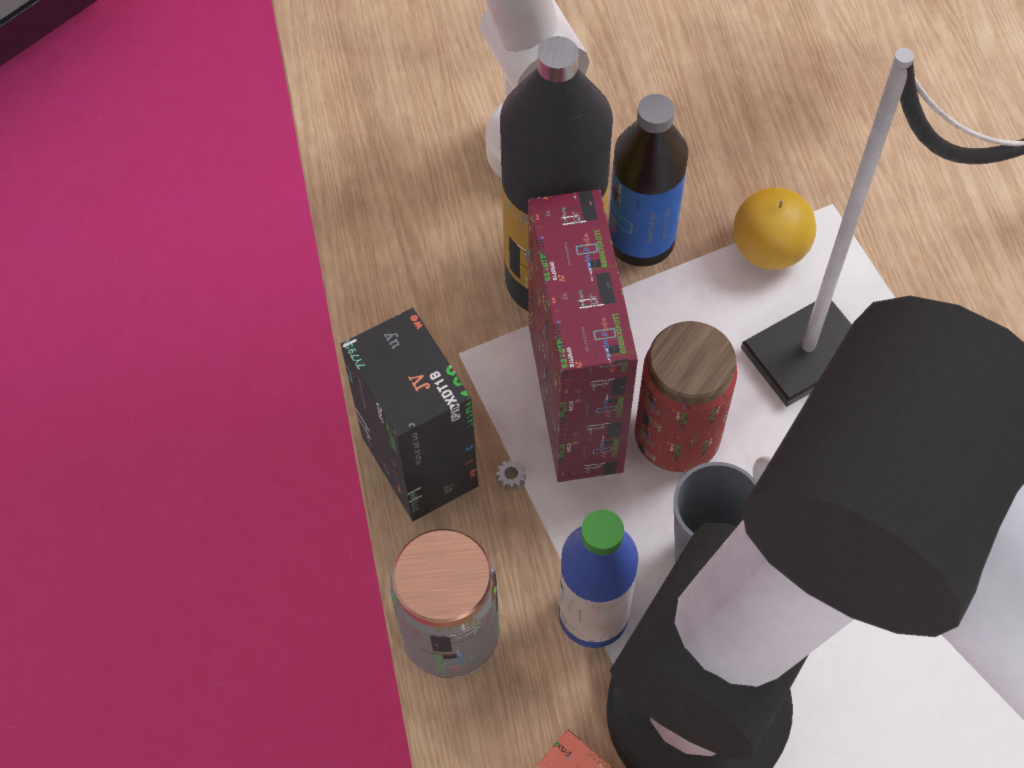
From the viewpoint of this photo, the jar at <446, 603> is 1.10 m away.
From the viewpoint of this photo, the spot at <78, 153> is 2.55 m away.
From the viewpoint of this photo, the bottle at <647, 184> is 1.28 m away.
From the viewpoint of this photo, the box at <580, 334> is 1.13 m away.
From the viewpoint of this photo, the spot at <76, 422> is 2.32 m away.
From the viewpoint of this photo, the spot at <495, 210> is 1.42 m away.
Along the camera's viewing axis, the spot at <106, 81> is 2.62 m out.
